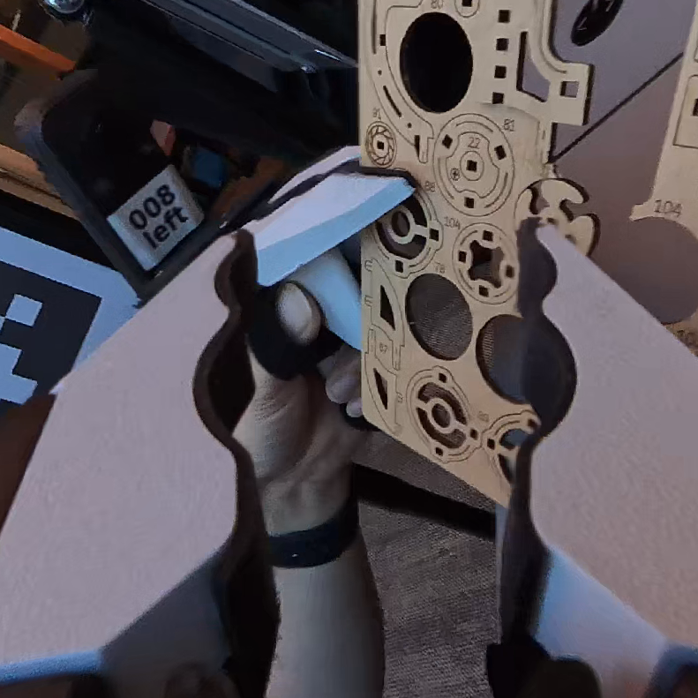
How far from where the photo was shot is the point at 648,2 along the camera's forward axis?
0.942ft

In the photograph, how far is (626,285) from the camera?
0.15 meters

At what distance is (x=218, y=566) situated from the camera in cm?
7.3

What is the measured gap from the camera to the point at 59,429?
0.294ft

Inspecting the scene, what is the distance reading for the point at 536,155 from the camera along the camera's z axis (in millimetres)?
160

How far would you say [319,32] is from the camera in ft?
1.10

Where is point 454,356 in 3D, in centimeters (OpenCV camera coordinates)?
(3.1, 0.0, 20.0)

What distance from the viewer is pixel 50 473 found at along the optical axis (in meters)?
0.08

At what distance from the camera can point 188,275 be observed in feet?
0.39

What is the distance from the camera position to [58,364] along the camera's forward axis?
556 millimetres
